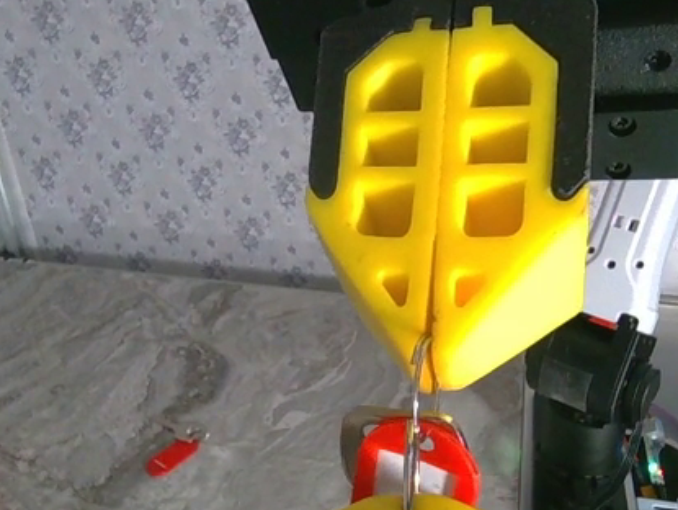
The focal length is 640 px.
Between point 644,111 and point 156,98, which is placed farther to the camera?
point 156,98

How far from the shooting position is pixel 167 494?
0.498 m

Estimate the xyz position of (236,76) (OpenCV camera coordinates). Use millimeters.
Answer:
(-120, -211, 787)

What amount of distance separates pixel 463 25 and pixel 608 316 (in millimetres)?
345

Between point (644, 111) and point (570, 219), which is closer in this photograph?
point (570, 219)

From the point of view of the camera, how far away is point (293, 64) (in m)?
0.162

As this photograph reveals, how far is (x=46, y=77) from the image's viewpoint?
85.5 centimetres

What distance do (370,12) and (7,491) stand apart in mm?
518

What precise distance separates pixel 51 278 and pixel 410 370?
2.688 feet

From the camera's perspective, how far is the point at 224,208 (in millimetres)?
868

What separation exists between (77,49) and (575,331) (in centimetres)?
69.5

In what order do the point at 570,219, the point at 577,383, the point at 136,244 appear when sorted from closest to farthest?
the point at 570,219 < the point at 577,383 < the point at 136,244

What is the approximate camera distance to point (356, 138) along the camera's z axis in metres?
0.119

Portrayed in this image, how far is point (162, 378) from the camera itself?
63.5 centimetres

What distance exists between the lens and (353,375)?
2.057ft

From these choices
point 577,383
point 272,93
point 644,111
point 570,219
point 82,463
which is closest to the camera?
point 570,219

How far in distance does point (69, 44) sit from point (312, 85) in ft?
2.511

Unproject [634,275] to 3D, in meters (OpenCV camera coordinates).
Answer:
(0.196, 0.013, 0.409)

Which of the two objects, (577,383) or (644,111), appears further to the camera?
(577,383)

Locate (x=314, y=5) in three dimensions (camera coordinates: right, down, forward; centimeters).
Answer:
(-0.5, -5.5, 14.7)

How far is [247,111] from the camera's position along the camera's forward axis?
80.2 cm

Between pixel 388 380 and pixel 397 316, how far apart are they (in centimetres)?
52.5

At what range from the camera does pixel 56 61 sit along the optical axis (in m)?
0.841
